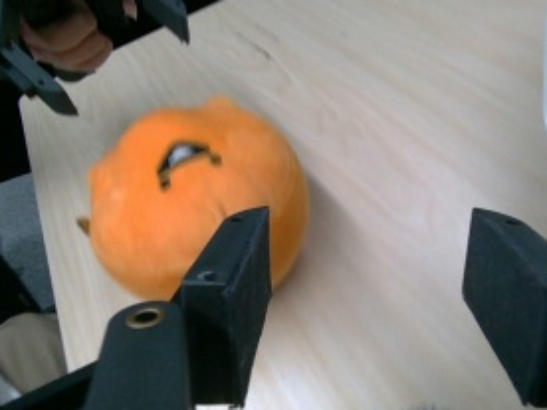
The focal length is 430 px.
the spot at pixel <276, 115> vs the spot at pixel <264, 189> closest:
spot at pixel <264, 189>
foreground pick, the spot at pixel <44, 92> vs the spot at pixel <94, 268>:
spot at pixel <44, 92>
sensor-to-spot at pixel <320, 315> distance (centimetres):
25.3
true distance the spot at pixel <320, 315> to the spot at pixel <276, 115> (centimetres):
20.8
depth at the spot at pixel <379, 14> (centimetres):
47.0
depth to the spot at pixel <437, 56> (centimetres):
39.0
